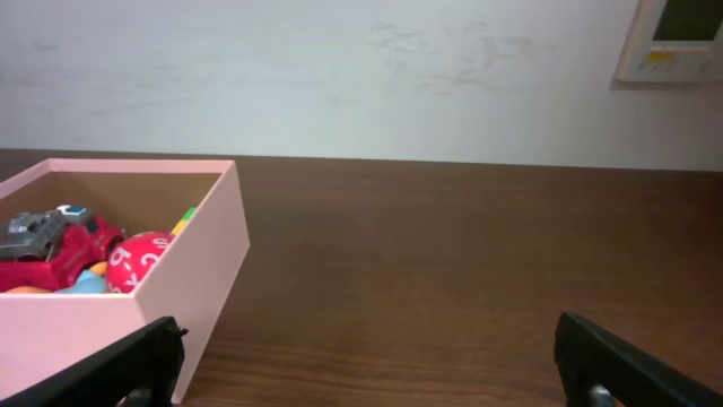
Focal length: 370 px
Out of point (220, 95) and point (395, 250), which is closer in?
Point (395, 250).
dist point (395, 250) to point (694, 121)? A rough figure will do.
Roughly 527 mm.
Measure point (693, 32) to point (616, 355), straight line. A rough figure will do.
Roughly 640 mm.
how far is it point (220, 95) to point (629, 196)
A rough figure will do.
Roughly 638 mm.
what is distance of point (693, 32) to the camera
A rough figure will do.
Roughly 495 mm.
